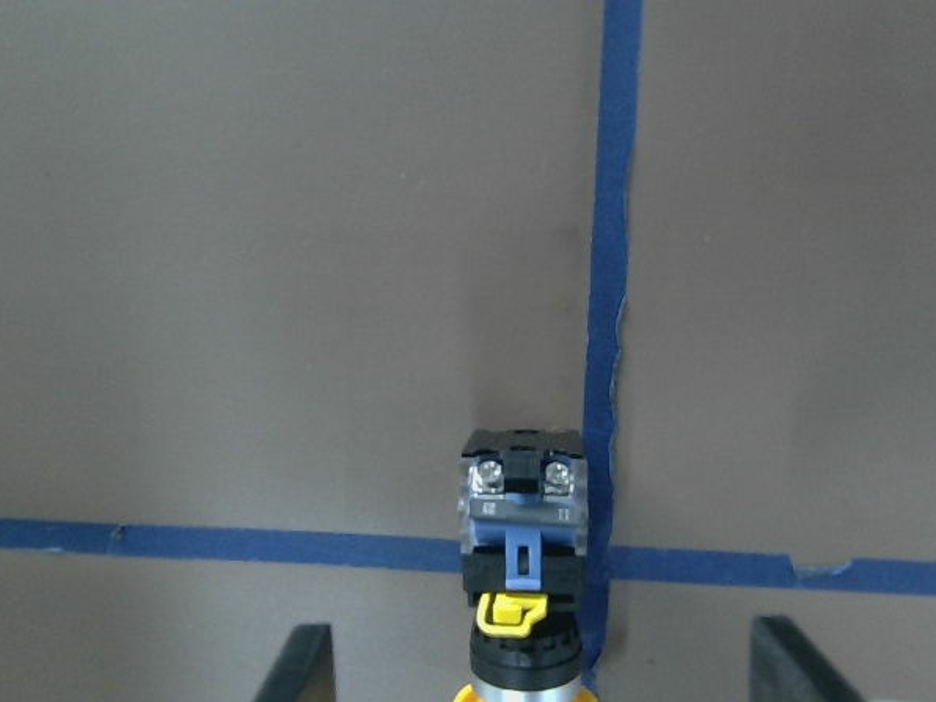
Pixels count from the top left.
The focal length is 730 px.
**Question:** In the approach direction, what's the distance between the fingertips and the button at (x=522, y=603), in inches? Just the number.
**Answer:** 0.5

